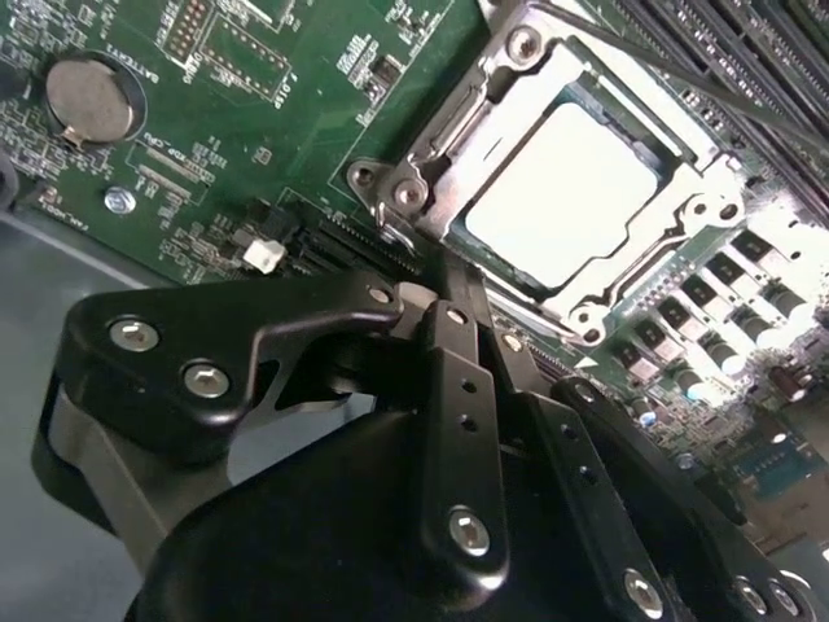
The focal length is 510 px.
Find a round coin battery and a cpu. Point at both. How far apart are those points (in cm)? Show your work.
Round coin battery: at (90, 97), depth ≈ 12.6 cm
Cpu: at (570, 195), depth ≈ 14.3 cm
Gap across the image ≈ 12.6 cm
Depth gap = 14.3 − 12.6 = 1.7 cm
Total distance = √(gap across the image² + depth gap²) = √(12.6² + 1.7²) = 12.7 cm
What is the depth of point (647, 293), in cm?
17.1
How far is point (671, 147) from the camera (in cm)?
14.0
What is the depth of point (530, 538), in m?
0.074
